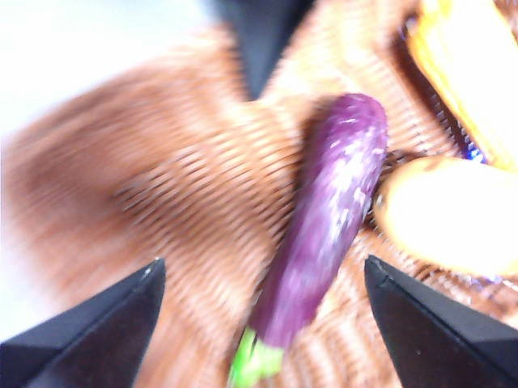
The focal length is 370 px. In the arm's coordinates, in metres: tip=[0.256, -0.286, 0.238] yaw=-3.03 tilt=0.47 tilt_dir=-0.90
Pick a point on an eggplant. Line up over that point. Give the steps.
Eggplant: pixel (329, 217)
Where the gripper would land: (292, 251)
Error right in the picture ~ 0.019 m
Error up in the picture ~ 0.016 m
Picture right, in the arm's axes = (cos(yaw), sin(yaw)) = (cos(-3.03), sin(-3.03)) = (-0.994, -0.111)
Picture up, in the arm's axes = (-sin(yaw), cos(yaw)) = (0.111, -0.994)
Move = error right * picture right + error up * picture up = 0.019 * (-0.994, -0.111) + 0.016 * (0.111, -0.994) = (-0.017, -0.018) m
Goal = tip + move = (0.256, -0.286) + (-0.017, -0.018) = (0.239, -0.304) m
Distance to move = sqrt((-0.017)**2 + (-0.018)**2) = 0.025 m
Already lined up (within 0.02 m)? 0.025 >= 0.02, so no
